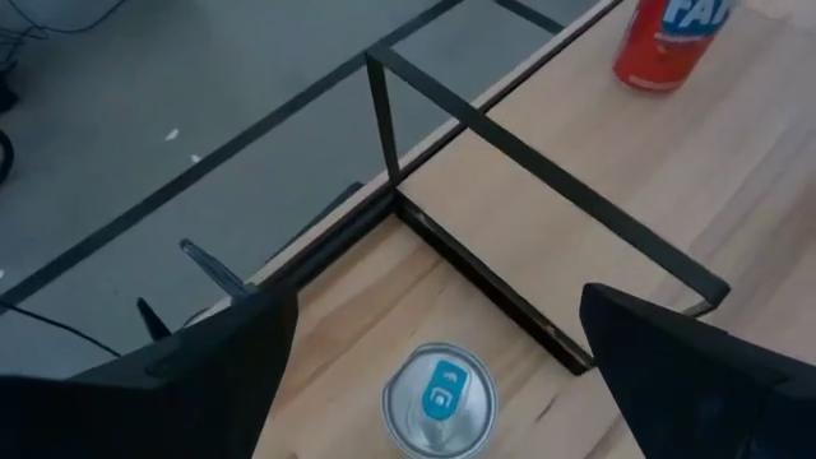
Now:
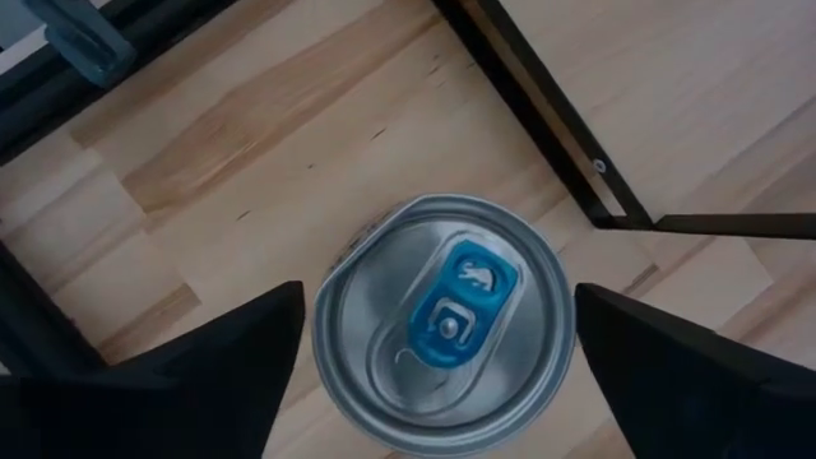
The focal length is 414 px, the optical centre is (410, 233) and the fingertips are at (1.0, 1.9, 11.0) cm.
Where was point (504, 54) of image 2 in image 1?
[481, 275]
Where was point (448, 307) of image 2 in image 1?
[438, 391]
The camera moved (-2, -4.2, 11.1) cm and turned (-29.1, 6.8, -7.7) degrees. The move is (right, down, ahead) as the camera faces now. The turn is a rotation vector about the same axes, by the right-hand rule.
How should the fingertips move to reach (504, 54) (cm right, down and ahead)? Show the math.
In image 1: (481, 275)
Lens distortion: small
With the camera's turn undone = (481, 275) rotated by (29.1, -6.8, 7.7) degrees = (442, 63)
Shift in x = 442 − 504 = -62 px
Pixels from centre = 442 − 410 = 32 px
Depth = (focal length × move right − pixels from centre × move ahead) ÷ shift = (414 × (-2) − 32 × 11.1) ÷ (-62) = (-828 − 355.2) ÷ (-62) = -1183.2 ÷ (-62) = 19.1 cm
Right of the camera = (x − centre x) × depth ÷ focal length = (504 − 410) × 19.1 ÷ 414 = 4.3 cm
Down from the camera = (y − centre y) × depth ÷ focal length = (54 − 233) × 19.1 ÷ 414 = -8.3 cm
Offset = (right, down, depth) − fingertips = (4.3, -8.3, 19.1) − (1.0, 1.9, 11.0) = (3.3, -10.2, 8.1) cm
Would closing now pinch that exact spot? no
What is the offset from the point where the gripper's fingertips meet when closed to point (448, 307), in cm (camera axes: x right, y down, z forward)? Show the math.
In image 1: (438, 391)
Lens distortion: small
With the camera's turn undone = (438, 391) rotated by (29.1, -6.8, 7.7) degrees = (381, 173)
Shift in y = 173 − 307 = -134 px
Pixels from centre = 173 − 233 = -60 px
Depth = (focal length × move down − pixels from centre × move ahead) ÷ shift = (414 × (-4.2) − (-60) × 11.1) ÷ (-134) = (-1738.8 − (-666)) ÷ (-134) = -1072.8 ÷ (-134) = 8.0 cm
Right of the camera = (x − centre x) × depth ÷ focal length = (448 − 410) × 8.0 ÷ 414 = 0.7 cm
Down from the camera = (y − centre y) × depth ÷ focal length = (307 − 233) × 8.0 ÷ 414 = 1.4 cm
Offset = (right, down, depth) − fingertips = (0.7, 1.4, 8.0) − (1.0, 1.9, 11.0) = (-0.3, -0.5, -3.0) cm
Would closing now pinch that exact spot? maybe
